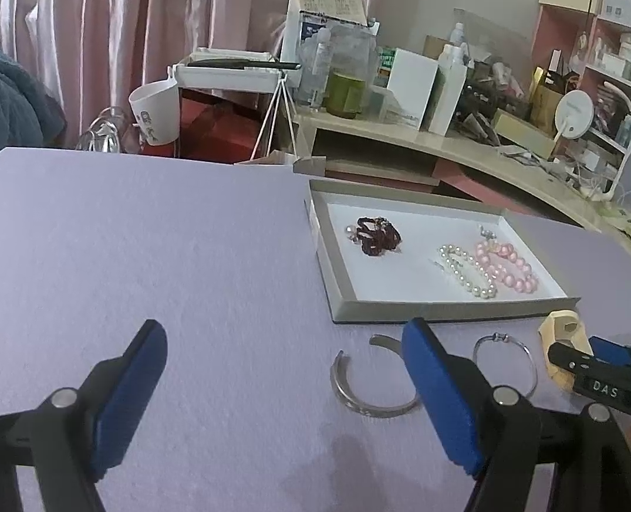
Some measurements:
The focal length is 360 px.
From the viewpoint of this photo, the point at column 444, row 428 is 7.9 cm away.
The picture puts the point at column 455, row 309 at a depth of 28.5 cm.
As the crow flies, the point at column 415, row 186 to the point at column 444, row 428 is 84.9 cm.
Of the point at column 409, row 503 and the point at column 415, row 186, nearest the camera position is the point at column 409, row 503.
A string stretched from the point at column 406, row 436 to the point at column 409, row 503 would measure 4.8 cm.
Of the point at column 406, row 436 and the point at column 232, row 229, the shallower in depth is the point at column 406, row 436.
